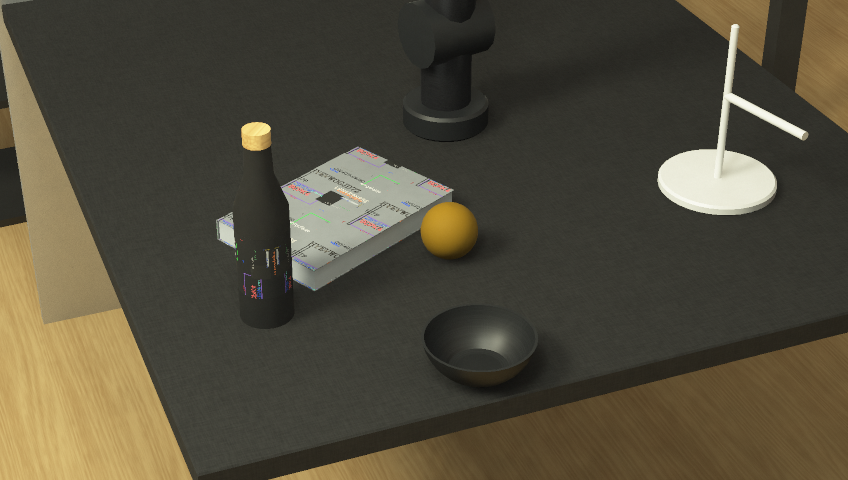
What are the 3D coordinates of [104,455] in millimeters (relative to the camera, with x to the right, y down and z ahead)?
(-499, 337, 2468)

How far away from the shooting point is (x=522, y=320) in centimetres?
166.7

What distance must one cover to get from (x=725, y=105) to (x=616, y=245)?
0.22 metres

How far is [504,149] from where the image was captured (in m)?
2.06

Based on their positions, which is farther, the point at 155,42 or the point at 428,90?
the point at 155,42

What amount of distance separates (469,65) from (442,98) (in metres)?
0.06

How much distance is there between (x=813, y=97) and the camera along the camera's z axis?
3.50m

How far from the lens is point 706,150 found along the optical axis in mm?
2032

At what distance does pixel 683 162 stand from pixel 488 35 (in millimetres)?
298

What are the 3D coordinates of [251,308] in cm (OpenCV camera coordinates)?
(-18.7, 7.4, 171.2)

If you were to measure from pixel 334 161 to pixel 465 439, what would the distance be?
69.3cm

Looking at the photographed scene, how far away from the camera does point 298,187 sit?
75.71 inches

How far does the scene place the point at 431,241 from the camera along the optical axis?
5.931ft

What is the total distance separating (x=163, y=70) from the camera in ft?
7.39

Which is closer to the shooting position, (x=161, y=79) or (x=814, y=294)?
(x=814, y=294)

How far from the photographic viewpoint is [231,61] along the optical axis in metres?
2.28

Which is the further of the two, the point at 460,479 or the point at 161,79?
the point at 460,479

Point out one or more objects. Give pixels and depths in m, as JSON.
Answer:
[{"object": "book", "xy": [349, 213], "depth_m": 1.872}]
